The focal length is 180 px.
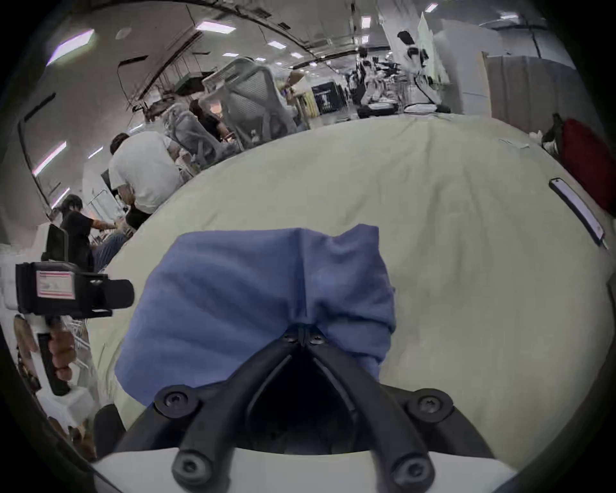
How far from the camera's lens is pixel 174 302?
103 millimetres

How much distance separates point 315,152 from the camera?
0.435 m

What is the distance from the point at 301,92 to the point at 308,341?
1.495m

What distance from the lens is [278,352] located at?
7.7 cm

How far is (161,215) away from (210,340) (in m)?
0.866

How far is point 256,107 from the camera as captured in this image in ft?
2.848

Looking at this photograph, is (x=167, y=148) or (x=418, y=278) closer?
(x=418, y=278)

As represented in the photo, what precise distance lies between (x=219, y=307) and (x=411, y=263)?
0.487 feet

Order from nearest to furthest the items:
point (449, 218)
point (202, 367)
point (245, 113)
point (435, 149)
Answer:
point (202, 367), point (449, 218), point (435, 149), point (245, 113)

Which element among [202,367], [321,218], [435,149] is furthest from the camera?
[435,149]

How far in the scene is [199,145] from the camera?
1272mm

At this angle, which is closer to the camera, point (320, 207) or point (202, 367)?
point (202, 367)

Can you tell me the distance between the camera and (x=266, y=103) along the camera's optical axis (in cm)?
85.9

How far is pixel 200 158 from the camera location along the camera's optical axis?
1.362 m

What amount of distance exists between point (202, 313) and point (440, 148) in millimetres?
448

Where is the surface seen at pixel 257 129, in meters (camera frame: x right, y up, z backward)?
(-0.326, 0.754, -0.993)

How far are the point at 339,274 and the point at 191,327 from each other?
10.5cm

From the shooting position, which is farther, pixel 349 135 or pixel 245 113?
pixel 245 113

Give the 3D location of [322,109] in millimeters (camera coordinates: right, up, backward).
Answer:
(501, 4629, -5046)

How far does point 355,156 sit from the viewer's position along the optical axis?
1.096ft

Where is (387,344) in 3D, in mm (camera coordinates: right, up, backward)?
(48, -59, -93)

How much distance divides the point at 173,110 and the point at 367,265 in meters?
1.857

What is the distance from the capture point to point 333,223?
20.3cm
